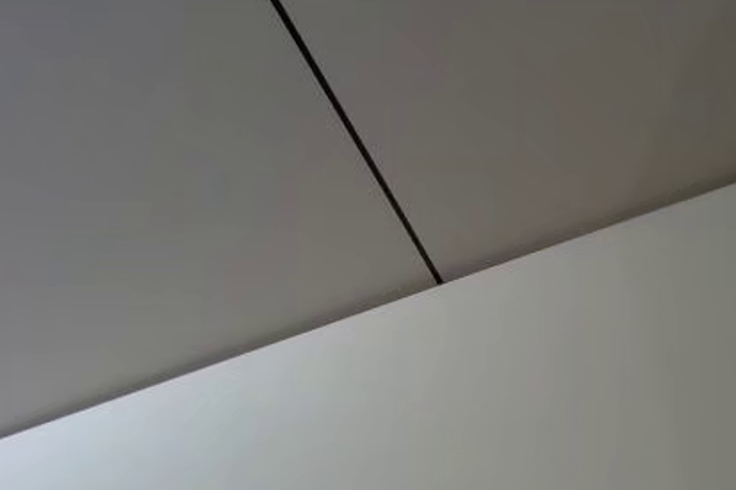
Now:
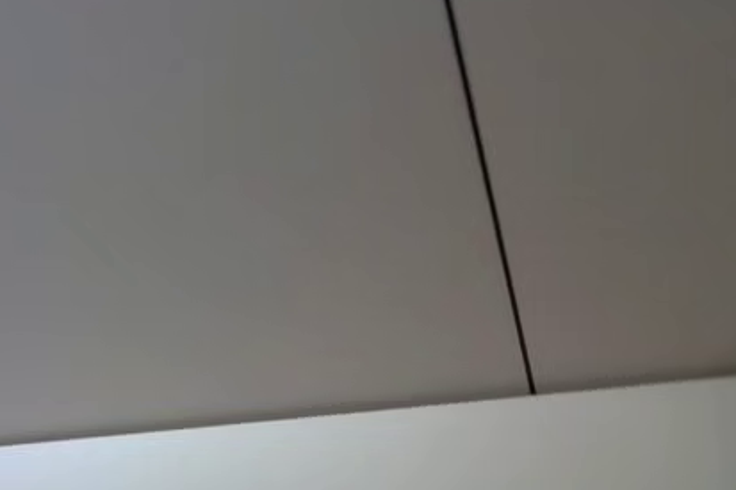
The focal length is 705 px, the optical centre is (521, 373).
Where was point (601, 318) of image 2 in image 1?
[485, 186]
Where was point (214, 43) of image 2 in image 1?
out of view
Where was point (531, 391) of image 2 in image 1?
[437, 280]
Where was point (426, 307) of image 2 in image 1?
[297, 220]
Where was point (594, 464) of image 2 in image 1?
[508, 345]
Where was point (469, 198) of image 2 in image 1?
[298, 88]
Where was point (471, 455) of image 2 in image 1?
[384, 365]
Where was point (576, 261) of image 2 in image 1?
[438, 130]
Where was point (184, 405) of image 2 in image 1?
[91, 382]
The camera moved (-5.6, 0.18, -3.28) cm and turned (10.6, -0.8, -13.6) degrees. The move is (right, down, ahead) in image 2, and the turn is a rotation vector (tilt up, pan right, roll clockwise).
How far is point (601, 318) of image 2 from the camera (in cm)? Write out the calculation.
Same point in image 1: (485, 186)
Lens distortion: small
Without the rotation = (485, 186) rotated by (-10.6, 0.8, 13.6) degrees = (524, 317)
Shift in x = 524 − 601 = -77 px
Pixels from centre = 524 − 521 = 3 px
Depth = (focal length × move right − pixels from centre × move ahead) / shift = (705 × (-5.6) − 3 × (-3.28)) / (-77) = (-3948 − (-9.84)) / (-77) = -3938.16 / (-77) = 51.1 cm
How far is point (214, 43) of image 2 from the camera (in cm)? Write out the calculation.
Same point in image 1: out of view, so can't triangulate
Depth ≈ 42.7 cm
